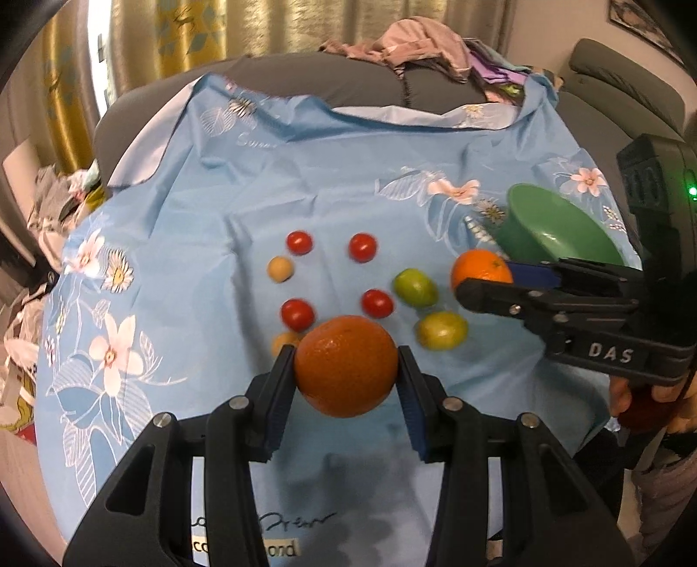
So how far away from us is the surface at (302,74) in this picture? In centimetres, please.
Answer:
about 44.2 centimetres
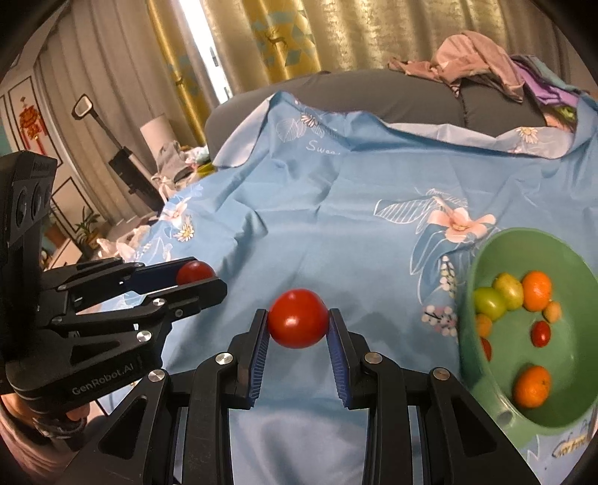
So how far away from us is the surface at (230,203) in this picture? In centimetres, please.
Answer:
about 42.2 centimetres
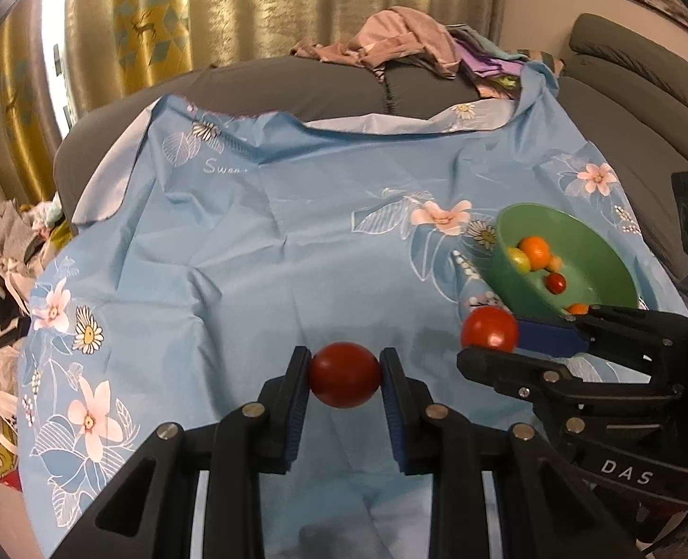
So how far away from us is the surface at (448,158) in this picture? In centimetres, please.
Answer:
about 52.8 centimetres
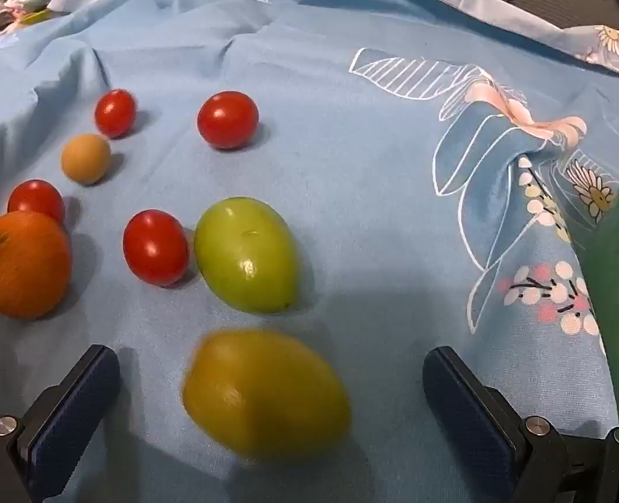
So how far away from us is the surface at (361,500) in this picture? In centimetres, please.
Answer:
about 8.4 centimetres
